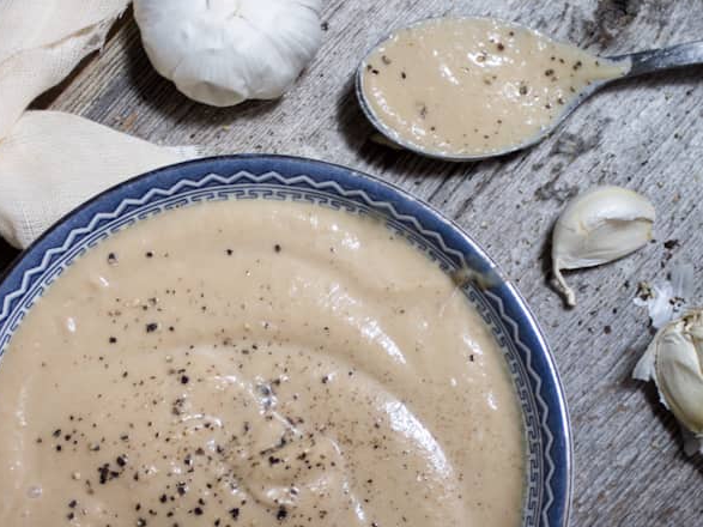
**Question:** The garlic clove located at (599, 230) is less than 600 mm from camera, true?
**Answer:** yes

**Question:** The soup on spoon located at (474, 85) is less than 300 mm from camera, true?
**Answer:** no

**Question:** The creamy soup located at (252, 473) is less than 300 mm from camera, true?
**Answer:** no

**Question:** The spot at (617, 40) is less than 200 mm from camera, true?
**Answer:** no

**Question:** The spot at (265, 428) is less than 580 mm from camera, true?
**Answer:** yes

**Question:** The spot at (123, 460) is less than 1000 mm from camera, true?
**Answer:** yes

